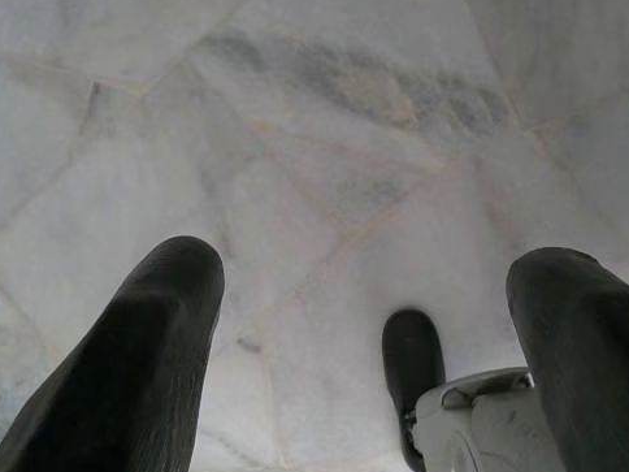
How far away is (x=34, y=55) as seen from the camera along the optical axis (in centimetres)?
68.0

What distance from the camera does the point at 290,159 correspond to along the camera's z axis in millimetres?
643

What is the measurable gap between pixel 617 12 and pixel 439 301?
0.399m

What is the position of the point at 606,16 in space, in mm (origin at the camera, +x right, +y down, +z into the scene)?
(343, -259, 615)

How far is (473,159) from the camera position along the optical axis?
0.623 metres

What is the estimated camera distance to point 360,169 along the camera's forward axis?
0.634 m

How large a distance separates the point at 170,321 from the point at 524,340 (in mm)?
62

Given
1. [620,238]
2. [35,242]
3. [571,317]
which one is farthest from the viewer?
[35,242]

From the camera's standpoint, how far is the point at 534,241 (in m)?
0.615

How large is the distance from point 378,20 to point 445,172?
20.0 centimetres

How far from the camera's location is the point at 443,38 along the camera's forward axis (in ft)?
2.071

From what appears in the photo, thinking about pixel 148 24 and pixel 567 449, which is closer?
pixel 567 449

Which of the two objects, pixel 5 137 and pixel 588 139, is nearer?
pixel 588 139

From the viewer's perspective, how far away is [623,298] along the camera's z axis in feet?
0.246

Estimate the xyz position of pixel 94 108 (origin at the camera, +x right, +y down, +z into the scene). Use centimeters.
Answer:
(-27.5, -15.9, 67.0)

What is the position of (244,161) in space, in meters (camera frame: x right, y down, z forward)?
(-0.085, -0.090, 0.649)

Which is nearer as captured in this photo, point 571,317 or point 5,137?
point 571,317

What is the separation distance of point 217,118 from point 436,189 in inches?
10.92

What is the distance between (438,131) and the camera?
628mm

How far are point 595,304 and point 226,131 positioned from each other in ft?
2.004

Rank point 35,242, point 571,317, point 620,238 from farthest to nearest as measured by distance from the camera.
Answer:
point 35,242, point 620,238, point 571,317

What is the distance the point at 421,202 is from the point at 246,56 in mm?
277

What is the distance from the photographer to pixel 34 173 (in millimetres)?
676
